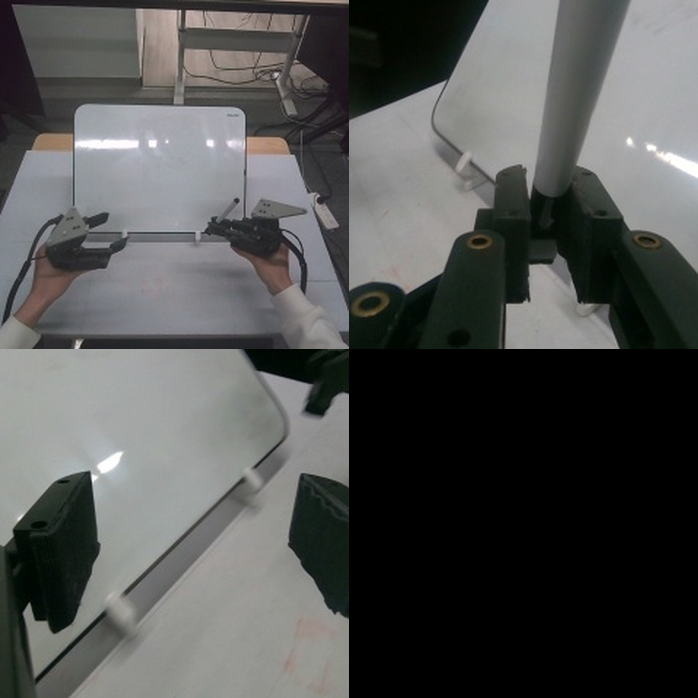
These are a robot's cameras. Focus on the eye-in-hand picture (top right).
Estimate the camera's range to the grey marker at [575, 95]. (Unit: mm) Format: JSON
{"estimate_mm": 67}
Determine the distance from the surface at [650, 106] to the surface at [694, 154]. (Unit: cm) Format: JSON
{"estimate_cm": 4.1}
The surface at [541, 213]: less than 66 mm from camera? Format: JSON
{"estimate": false}
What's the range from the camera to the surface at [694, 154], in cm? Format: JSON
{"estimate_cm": 16.8}
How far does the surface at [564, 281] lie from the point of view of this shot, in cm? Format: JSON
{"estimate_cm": 22.2}
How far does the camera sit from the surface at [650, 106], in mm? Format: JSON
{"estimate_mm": 192}
